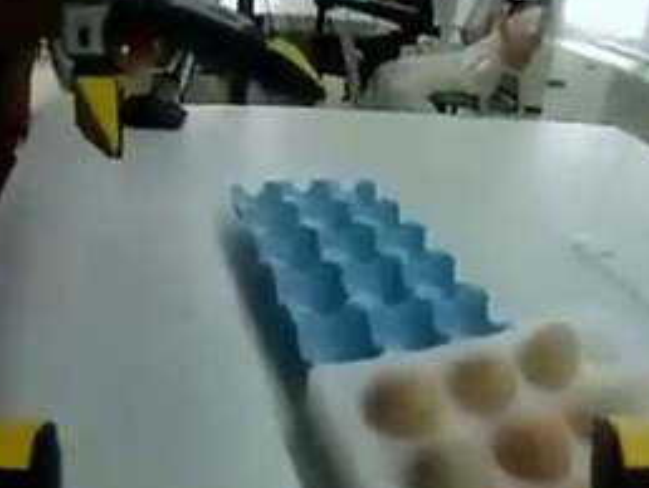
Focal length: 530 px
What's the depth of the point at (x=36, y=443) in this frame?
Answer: About 8.9 centimetres
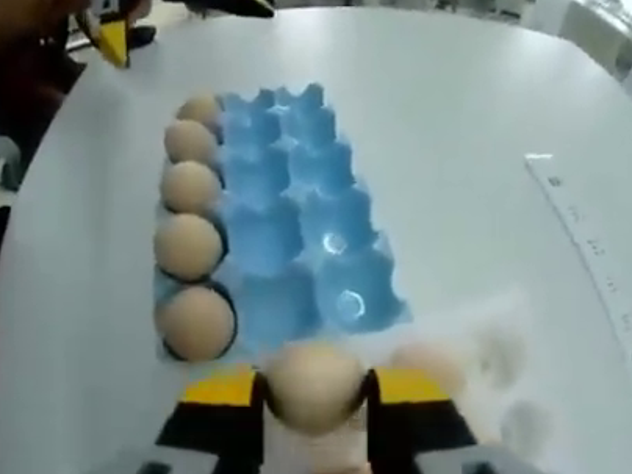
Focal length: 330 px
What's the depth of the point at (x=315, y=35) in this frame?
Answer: About 43.6 centimetres
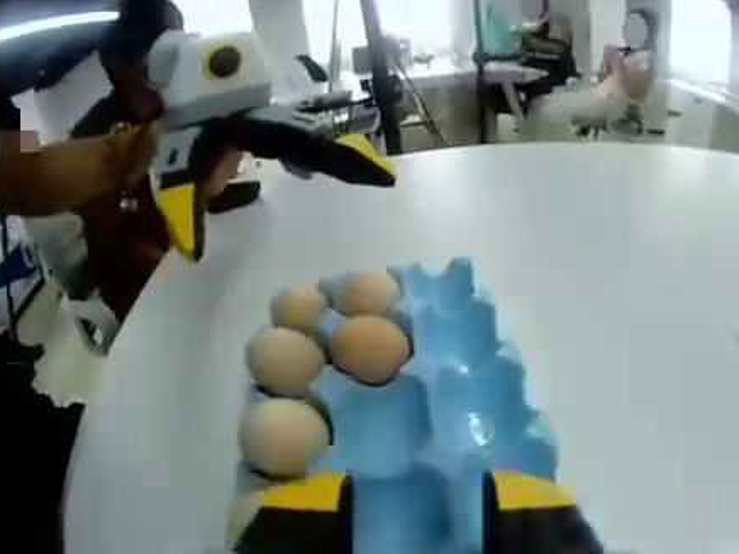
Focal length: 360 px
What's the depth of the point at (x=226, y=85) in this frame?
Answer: About 21.2 centimetres
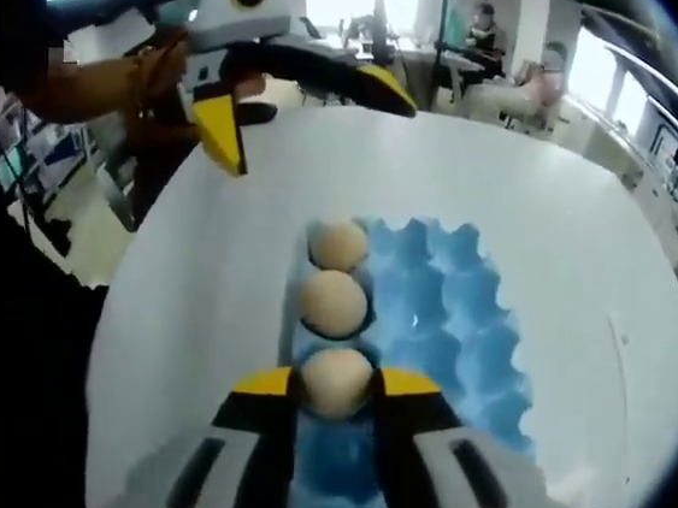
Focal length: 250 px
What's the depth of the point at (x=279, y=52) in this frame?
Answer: About 14.4 centimetres
